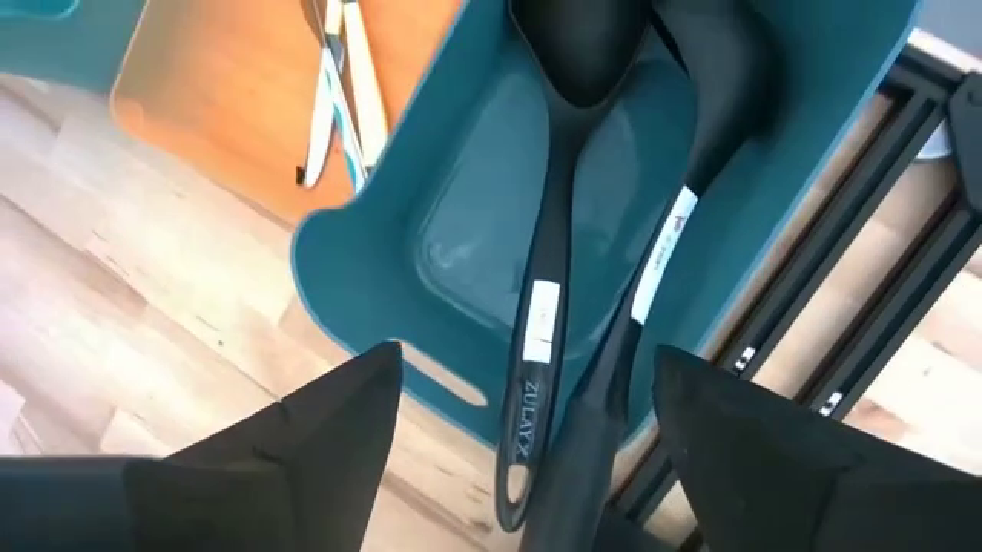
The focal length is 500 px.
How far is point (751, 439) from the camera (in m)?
0.07
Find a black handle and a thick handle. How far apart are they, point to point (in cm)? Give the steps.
Black handle: pixel (537, 335), depth ≈ 22.2 cm
Thick handle: pixel (574, 482), depth ≈ 19.5 cm
Difference across the image ≈ 5.6 cm
Depth difference = 22.2 - 19.5 = 2.7 cm
Distance = √(difference across the image² + depth difference²) = √(5.6² + 2.7²) = 6.2 cm
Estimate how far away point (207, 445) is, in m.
0.06
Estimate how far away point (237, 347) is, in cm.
38.2
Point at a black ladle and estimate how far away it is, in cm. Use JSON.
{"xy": [580, 32], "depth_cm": 29.0}
